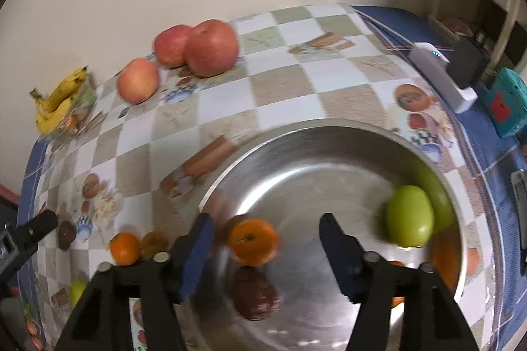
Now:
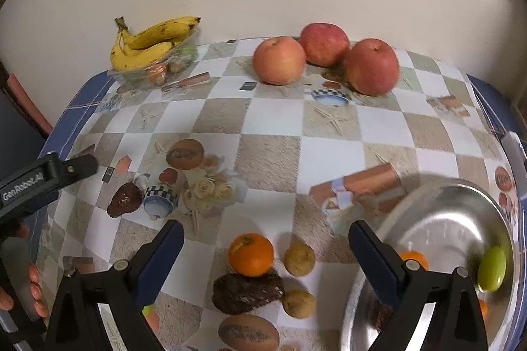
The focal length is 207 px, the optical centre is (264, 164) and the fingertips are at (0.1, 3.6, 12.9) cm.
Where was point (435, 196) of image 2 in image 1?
[264, 152]
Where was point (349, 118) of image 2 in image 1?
[190, 108]
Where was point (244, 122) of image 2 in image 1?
[117, 147]
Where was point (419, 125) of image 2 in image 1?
[267, 82]
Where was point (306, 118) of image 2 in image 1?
[155, 124]
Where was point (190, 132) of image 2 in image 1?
[91, 168]
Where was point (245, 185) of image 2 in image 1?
[122, 196]
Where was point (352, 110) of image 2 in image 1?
[194, 98]
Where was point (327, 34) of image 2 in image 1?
[168, 38]
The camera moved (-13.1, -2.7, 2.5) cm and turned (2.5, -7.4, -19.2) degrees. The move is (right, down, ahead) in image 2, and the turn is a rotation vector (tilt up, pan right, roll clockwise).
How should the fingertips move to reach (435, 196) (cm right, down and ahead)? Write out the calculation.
In image 1: (264, 152)
Lens distortion: too large to triangulate
Depth by eye: about 14.0 cm
Right of the camera: about 15.8 cm
Down from the camera: about 3.0 cm
From the fingertips = (right, down, depth) - fingertips = (15.8, 3.0, 14.0) - (0.1, 3.6, 12.9) = (15.7, -0.6, 1.1) cm
Is that point where the fingertips would close? no
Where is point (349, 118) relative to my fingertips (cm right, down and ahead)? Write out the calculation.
In image 1: (190, 108)
Lens distortion: too large to triangulate
Depth by eye: about 21.8 cm
Right of the camera: about 9.7 cm
Down from the camera: about -5.2 cm
From the fingertips = (right, down, depth) - fingertips = (9.7, -5.2, 21.8) - (0.1, 3.6, 12.9) = (9.6, -8.8, 8.9) cm
Is that point where the fingertips would close? no
